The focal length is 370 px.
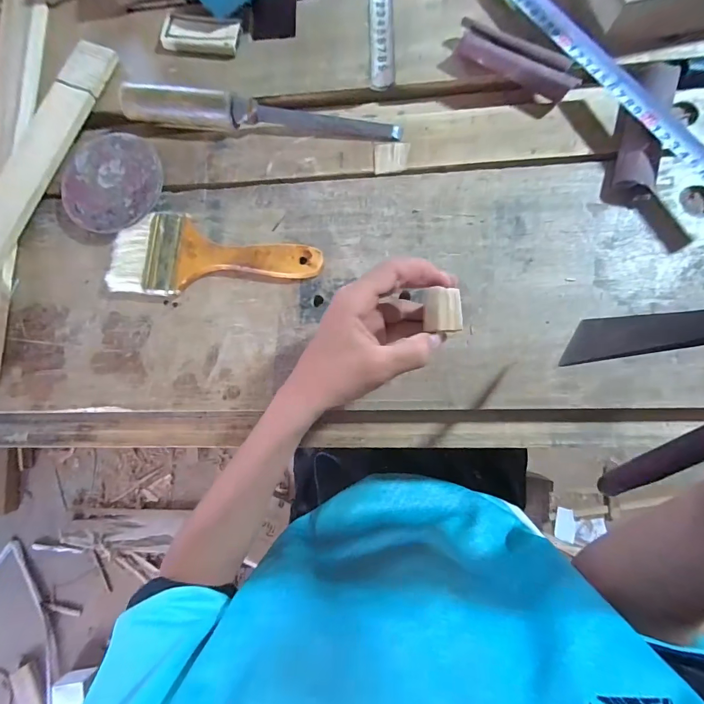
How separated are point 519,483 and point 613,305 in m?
0.278

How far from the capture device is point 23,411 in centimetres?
32.8

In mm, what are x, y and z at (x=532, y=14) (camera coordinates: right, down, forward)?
(157, -294, 324)

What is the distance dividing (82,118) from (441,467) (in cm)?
55.8

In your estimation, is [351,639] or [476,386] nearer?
[351,639]

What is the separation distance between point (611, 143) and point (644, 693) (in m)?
0.368

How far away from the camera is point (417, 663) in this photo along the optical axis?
0.600ft

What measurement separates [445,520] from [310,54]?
1.472 ft

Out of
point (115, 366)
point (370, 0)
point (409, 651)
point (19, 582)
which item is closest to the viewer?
point (409, 651)

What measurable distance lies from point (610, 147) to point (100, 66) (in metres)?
0.474

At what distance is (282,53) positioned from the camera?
360 mm

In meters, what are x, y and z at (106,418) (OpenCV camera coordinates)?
(-0.223, 0.060, 0.339)

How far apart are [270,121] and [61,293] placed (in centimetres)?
24.7

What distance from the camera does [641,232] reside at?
0.297m

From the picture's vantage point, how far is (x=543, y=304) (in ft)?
0.972

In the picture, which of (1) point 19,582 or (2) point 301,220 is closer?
(2) point 301,220

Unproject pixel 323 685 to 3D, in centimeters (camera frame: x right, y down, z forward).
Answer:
(-1.4, 15.9, 17.7)

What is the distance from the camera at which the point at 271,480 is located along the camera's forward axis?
10.54 inches

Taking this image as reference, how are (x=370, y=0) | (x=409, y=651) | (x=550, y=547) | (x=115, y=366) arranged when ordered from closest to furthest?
(x=409, y=651)
(x=550, y=547)
(x=115, y=366)
(x=370, y=0)

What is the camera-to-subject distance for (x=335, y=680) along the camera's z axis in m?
0.179

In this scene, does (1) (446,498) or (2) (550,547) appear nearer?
(2) (550,547)

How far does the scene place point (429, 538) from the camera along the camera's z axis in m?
0.295

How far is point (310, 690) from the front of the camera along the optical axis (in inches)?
6.91
